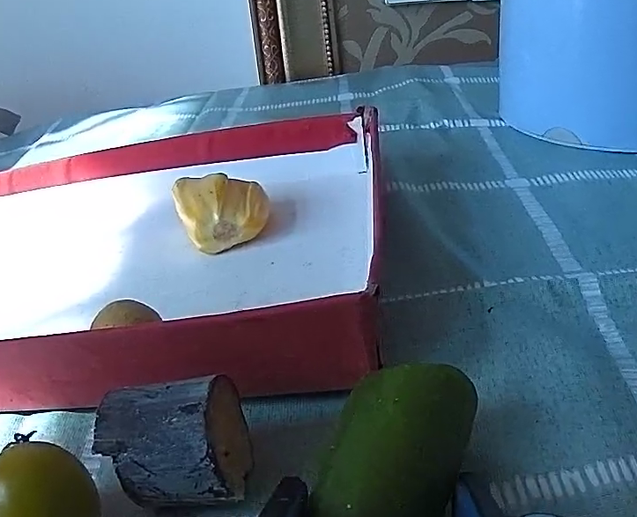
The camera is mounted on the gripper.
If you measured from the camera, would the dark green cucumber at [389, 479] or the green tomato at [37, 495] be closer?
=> the dark green cucumber
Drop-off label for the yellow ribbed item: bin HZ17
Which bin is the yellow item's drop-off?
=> Bin HZ17
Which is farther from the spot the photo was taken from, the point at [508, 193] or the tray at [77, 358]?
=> the point at [508, 193]
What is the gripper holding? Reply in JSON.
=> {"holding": "unclear", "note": "a green cucumber is between the dark tips at the bottom edge, but a firm grip can't be confirmed"}
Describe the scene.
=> A shallow red box with a white inside sits on a green-blue checked cloth, holding a ribbed yellow object and a partly hidden brownish round one. In front of it are a greenish round fruit, a dark chunk that looks like wood, and a green cucumber. A light blue rounded container stands at the upper right.
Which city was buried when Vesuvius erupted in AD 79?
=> Pompeii was buried by the eruption, along with nearby towns such as Herculaneum.
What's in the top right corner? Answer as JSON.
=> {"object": "light blue rounded container"}
